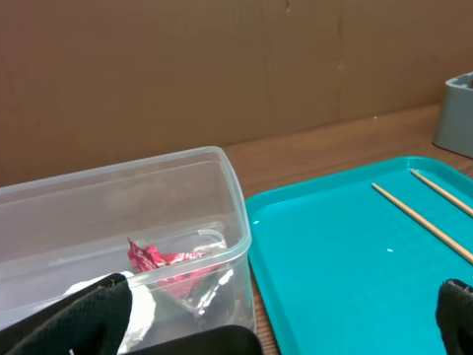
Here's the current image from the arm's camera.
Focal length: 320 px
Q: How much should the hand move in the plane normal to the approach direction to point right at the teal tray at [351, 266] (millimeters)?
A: 68 millimeters to the right; 151 millimeters down
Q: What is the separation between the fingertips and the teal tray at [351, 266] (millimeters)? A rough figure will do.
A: About 247 millimeters
